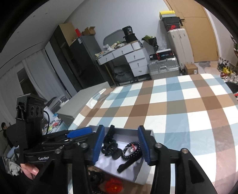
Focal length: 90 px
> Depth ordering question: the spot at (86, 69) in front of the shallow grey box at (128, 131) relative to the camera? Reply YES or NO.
NO.
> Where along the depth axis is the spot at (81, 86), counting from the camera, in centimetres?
253.5
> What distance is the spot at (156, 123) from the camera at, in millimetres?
235
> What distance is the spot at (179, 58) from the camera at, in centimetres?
109.2
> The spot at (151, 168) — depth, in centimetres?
14.3
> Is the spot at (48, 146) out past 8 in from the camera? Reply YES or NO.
NO.
